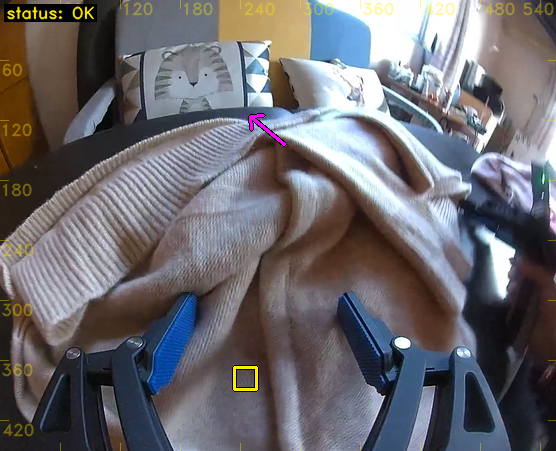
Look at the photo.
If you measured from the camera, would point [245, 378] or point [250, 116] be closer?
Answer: point [245, 378]
